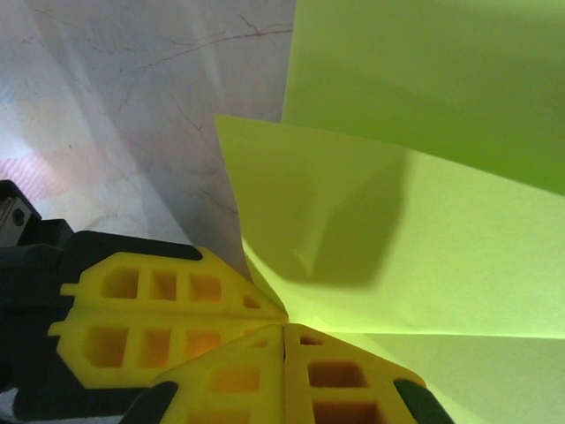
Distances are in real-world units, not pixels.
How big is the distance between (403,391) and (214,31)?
94 mm

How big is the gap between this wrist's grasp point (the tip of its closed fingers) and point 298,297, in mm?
13

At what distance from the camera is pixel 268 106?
0.089 meters

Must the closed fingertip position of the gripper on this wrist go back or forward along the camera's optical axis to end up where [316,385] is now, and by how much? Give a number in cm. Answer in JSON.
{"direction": "back", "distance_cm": 1.9}

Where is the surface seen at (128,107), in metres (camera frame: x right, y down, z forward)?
(-0.061, -0.043, 0.140)

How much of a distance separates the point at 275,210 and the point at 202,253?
1.71 inches

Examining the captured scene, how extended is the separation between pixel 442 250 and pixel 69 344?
0.088 metres

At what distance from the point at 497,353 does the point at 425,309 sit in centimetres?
1.6

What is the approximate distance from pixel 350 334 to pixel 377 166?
0.052m

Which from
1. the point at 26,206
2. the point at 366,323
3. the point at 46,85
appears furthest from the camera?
the point at 46,85

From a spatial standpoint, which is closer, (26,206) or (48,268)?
(48,268)

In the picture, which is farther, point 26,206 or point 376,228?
point 26,206

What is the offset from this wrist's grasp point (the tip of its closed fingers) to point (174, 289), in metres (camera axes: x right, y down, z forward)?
(-0.034, -0.011, 0.015)

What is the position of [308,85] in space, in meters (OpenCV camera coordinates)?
(0.007, -0.029, 0.078)

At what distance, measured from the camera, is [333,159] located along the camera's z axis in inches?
2.68

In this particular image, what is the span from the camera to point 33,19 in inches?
6.92

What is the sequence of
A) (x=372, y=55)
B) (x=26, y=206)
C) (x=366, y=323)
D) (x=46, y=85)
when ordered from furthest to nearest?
(x=46, y=85), (x=26, y=206), (x=366, y=323), (x=372, y=55)

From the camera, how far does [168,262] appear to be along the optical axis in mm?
107

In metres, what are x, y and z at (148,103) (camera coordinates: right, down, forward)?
(-0.048, -0.041, 0.129)

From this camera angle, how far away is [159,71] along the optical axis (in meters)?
0.117

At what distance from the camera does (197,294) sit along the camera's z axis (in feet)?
0.365

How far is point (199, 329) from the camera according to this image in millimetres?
96

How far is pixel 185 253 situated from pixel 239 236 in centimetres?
1.9

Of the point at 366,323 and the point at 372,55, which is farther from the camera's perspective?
the point at 366,323

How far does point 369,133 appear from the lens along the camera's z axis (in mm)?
72

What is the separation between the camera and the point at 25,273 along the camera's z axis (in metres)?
0.092

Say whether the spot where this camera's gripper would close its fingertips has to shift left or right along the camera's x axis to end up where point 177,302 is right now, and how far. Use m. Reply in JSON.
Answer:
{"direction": "left", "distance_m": 0.031}
